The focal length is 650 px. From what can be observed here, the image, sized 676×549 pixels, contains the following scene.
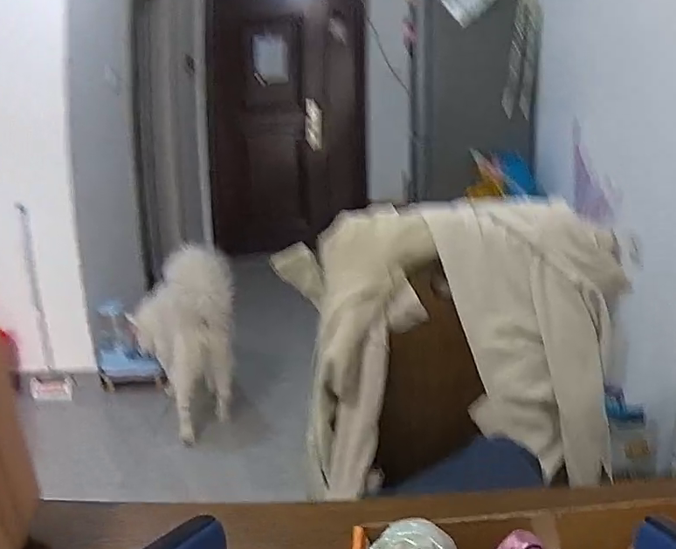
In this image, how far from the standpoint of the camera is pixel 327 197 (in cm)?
467.3

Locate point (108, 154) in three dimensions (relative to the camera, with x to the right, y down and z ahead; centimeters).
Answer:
(-109.9, -58.7, 295.9)

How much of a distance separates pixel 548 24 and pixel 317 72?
7.179ft

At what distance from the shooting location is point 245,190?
4.661 metres

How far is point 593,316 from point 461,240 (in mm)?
259

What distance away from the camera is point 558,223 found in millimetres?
1061

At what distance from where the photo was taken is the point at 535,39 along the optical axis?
2.728 meters

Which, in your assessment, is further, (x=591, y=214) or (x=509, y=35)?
(x=509, y=35)

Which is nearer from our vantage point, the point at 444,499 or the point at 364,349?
the point at 444,499

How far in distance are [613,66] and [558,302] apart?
47.19 inches

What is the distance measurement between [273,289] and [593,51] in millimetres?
2484

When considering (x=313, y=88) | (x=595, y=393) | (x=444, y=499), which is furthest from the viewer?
(x=313, y=88)

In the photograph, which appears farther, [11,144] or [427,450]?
[11,144]

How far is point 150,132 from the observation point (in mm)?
3770

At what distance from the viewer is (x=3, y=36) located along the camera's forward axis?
2.353 m

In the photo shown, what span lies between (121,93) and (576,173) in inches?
86.93

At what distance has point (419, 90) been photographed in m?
2.882

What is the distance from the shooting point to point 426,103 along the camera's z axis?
2887mm

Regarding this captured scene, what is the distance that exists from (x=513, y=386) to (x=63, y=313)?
2.192m

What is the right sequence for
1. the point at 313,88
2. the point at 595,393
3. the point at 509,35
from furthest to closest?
1. the point at 313,88
2. the point at 509,35
3. the point at 595,393

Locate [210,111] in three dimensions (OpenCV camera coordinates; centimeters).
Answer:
(-92.4, -117.6, 453.9)

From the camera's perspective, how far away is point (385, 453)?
3.600 ft

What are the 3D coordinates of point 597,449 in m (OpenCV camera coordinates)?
(0.450, 0.301, 1.043)
